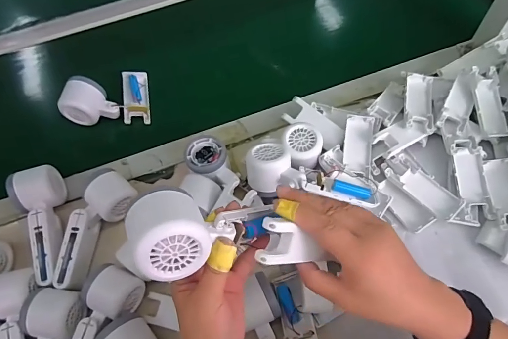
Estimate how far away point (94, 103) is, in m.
0.534
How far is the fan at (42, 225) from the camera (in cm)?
46.1
